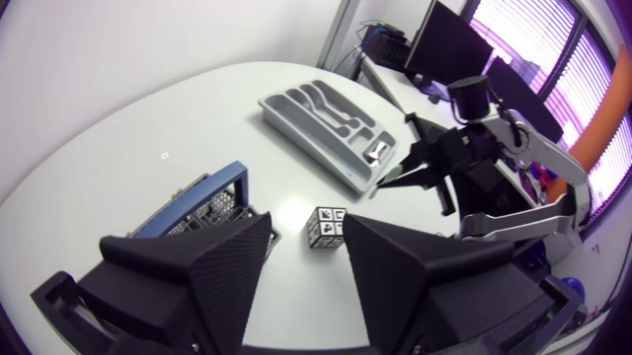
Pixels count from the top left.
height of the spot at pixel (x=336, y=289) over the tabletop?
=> 0.0cm
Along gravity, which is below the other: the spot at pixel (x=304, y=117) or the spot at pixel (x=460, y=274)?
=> the spot at pixel (x=304, y=117)
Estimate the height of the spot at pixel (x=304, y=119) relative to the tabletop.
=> 3.3cm
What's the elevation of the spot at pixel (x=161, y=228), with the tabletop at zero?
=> 21.9cm
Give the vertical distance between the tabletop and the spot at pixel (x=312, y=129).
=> 2.1cm
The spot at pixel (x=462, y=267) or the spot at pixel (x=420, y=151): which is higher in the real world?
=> the spot at pixel (x=462, y=267)
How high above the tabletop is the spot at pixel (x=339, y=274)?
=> 0.0cm
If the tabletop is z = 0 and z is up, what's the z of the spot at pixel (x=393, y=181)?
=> 19.4cm
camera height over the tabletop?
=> 39.6cm
